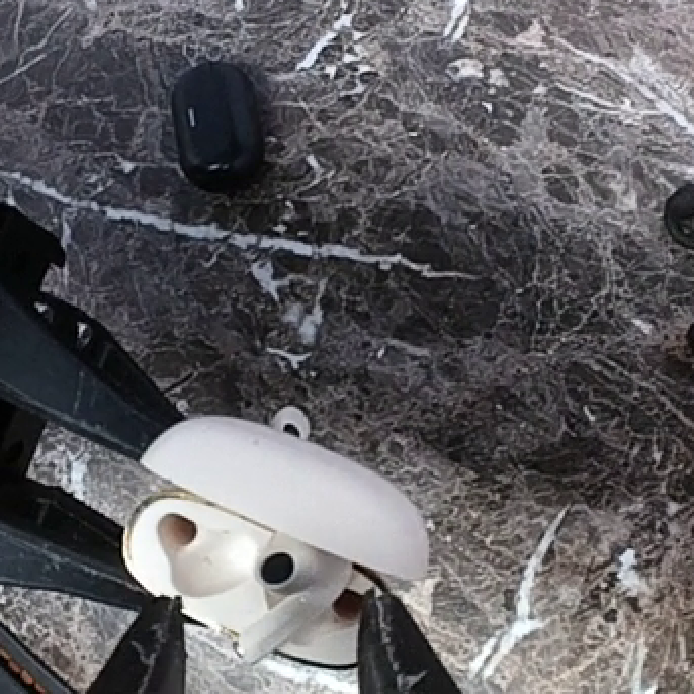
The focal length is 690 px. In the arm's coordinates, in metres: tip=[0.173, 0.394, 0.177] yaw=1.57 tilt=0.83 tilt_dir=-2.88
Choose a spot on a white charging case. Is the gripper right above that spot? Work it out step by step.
White charging case: at (298, 496)
Going straight down, the gripper lands at: (306, 607)
Gap right in the picture ≈ 0.003 m
Gap up in the picture ≈ 0.020 m
Picture right, in the arm's axes = (cos(yaw), sin(yaw)) = (cos(1.57), sin(1.57)) = (0.001, 1.000)
Picture up, in the arm's axes = (-sin(yaw), cos(yaw)) = (-1.000, 0.001)
Move = gap right * picture right + gap up * picture up = 0.003 * (0.001, 1.000) + 0.020 * (-1.000, 0.001) = (-0.020, 0.003) m
New position = tip + move = (0.173, 0.394) + (-0.020, 0.003) = (0.153, 0.397) m
Length of the move = sqrt((-0.020)^2 + 0.003^2) = 0.02022 m
Lined up (within 0.02 m)? 0.02022 >= 0.02, so no
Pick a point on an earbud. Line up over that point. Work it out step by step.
Earbud: at (684, 203)
Going straight down, the gripper lands at: (306, 607)
Gap right in the picture ≈ 0.126 m
Gap up in the picture ≈ 0.123 m
Picture right, in the arm's axes = (cos(yaw), sin(yaw)) = (cos(1.57), sin(1.57)) = (0.001, 1.000)
Picture up, in the arm's axes = (-sin(yaw), cos(yaw)) = (-1.000, 0.001)
Move = gap right * picture right + gap up * picture up = 0.126 * (0.001, 1.000) + 0.123 * (-1.000, 0.001) = (-0.123, 0.126) m
New position = tip + move = (0.173, 0.394) + (-0.123, 0.126) = (0.050, 0.520) m
Length of the move = sqrt((-0.123)^2 + 0.126^2) = 0.176 m
Lined up already (within 0.02 m)? 0.176 >= 0.02, so no
